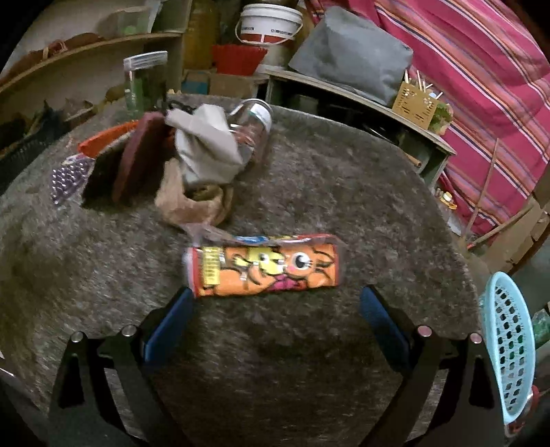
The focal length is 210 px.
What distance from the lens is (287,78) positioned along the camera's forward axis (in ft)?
2.101

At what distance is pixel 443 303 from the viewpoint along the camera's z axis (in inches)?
5.51

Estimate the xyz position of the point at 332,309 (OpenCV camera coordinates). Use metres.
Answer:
(0.038, 0.056, 0.130)

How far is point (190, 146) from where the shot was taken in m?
0.140

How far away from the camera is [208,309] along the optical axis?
0.115 meters

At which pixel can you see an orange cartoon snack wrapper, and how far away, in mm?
[266,268], 126 mm

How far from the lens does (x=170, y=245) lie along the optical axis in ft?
0.463

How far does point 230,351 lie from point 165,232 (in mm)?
100

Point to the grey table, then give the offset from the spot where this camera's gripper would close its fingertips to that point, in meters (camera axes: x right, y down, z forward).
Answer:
(327,192), offset (0.054, -0.073, 0.093)

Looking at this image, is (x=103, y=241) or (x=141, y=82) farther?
(x=141, y=82)

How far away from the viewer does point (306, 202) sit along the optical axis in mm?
203

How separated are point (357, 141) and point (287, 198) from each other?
0.825 feet

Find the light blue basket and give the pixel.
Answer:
(508, 344)

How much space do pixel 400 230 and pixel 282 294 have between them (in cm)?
15.4

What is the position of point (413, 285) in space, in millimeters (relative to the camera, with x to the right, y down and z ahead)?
(120, 52, 152)

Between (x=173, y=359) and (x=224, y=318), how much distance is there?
4.0cm

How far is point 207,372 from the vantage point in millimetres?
90

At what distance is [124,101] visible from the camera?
1.181ft

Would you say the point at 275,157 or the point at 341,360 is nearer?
the point at 341,360

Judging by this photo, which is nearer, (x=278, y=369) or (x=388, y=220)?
(x=278, y=369)
